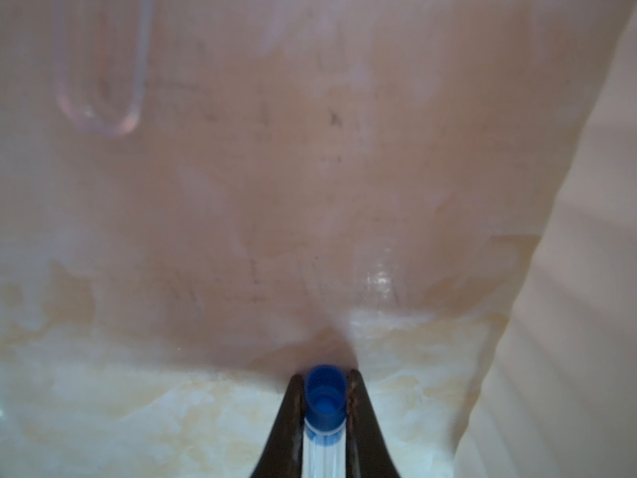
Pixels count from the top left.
Which is nearer to the camera, would you say: the spot at pixel x=507, y=179 or the spot at pixel x=154, y=385?
Answer:
The spot at pixel x=507, y=179.
From the camera's viewpoint, is the spot at pixel x=467, y=180 closer in than the spot at pixel x=397, y=379?
Answer:
Yes.
What's the distance to the spot at pixel x=162, y=196 from the camera position?
Answer:
2.6 inches.
Find the distance between the spot at pixel x=270, y=329 and the camera.
Answer:
3.4 inches.
Find the distance between the spot at pixel x=151, y=382 and the camera.
Answer:
3.7 inches.
So how far is the spot at pixel x=154, y=385 from the spot at pixel x=507, y=179?
Answer:
4.9 inches.
